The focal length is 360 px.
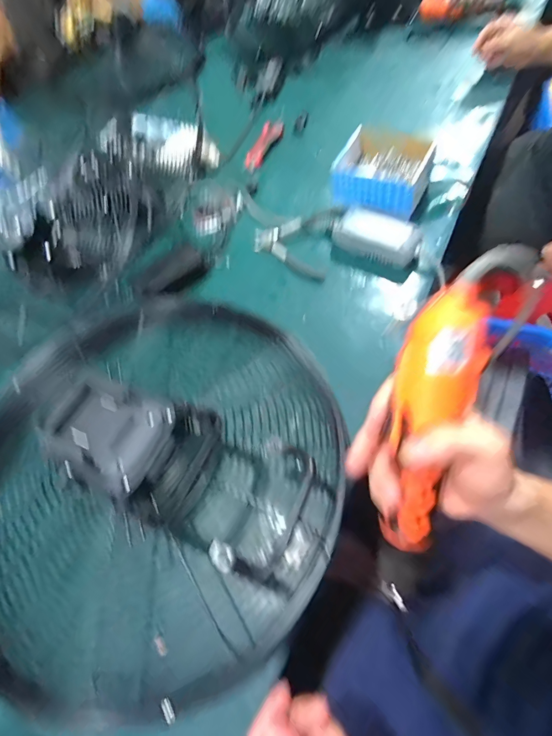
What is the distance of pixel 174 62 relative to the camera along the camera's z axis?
1.001 metres

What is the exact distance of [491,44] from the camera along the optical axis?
72.2 centimetres

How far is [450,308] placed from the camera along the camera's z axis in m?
0.234

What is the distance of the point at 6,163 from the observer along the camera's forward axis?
0.751 meters

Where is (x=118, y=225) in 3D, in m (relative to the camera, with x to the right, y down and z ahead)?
(-0.262, -0.238, 0.608)

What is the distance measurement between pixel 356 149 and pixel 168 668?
70.5 cm

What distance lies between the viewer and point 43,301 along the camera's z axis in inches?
23.16

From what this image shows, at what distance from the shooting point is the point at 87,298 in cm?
56.3

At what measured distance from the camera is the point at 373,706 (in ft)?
1.290

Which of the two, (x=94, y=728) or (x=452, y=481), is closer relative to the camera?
(x=452, y=481)

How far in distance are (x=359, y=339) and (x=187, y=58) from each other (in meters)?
1.021

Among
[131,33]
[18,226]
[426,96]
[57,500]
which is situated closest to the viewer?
[57,500]

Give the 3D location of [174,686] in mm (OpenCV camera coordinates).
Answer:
(-89, 279, 319)

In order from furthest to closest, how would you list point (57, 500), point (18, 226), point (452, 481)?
point (18, 226) → point (57, 500) → point (452, 481)

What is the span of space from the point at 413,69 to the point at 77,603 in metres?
1.406

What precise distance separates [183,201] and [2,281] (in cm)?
33.6

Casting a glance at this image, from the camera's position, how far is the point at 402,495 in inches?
10.32

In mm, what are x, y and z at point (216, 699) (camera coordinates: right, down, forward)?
(-51, 284, 312)

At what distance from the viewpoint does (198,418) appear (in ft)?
1.468

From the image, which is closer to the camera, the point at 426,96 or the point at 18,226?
the point at 18,226

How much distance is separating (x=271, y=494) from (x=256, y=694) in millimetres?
166

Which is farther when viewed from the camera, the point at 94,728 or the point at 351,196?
the point at 351,196

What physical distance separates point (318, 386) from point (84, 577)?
0.321 m
